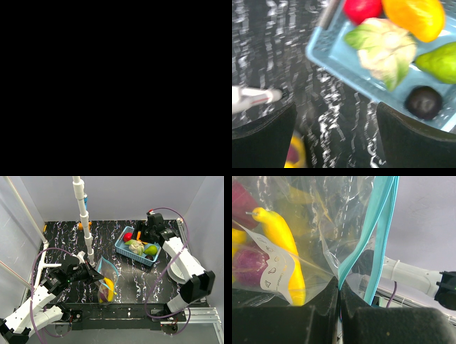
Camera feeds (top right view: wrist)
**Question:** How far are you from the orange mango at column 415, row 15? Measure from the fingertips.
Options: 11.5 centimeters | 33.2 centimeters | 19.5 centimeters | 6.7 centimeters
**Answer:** 19.5 centimeters

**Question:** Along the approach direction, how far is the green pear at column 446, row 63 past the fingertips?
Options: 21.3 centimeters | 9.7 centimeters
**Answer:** 9.7 centimeters

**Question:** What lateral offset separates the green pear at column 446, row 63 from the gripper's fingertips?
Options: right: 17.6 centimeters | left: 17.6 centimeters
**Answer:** right: 17.6 centimeters

